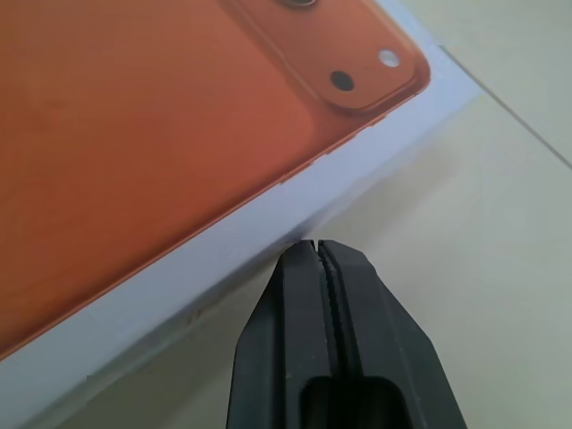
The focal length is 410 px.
- Please report the distance between the lens and the spot at (356, 317). (Unit: inches)
- 2.6 inches
- is the spot at (250, 172) closer than 2 inches to the camera
(Y/N)
- N
- Am I right that the spot at (29, 302) is closer to the camera than the spot at (360, 120), or not? (Y/N)
- Y
- Less than 2.6 inches from the camera: is that where the spot at (411, 90) is? (Y/N)
- N
- Is the spot at (412, 40) or the spot at (137, 342) the nearer one?
- The spot at (137, 342)
- I'm wondering how far the spot at (411, 90) is from the spot at (412, 40). (Unit: inches)
- 0.9 inches
- How far is the spot at (356, 317) from the spot at (137, 342) (inches)?
- 1.5 inches
